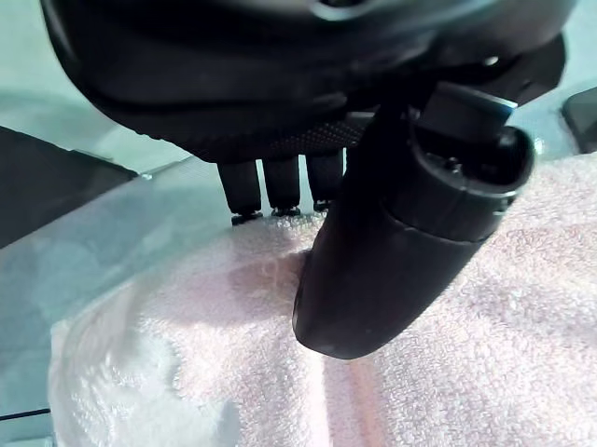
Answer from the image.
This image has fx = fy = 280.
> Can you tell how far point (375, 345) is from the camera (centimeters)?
~8.8 cm
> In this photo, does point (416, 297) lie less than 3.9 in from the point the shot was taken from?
yes
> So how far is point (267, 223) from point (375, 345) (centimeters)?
~6.0 cm
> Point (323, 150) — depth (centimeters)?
~8.5 cm
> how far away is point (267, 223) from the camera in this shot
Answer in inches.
~4.5 in
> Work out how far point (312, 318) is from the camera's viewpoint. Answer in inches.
~3.3 in
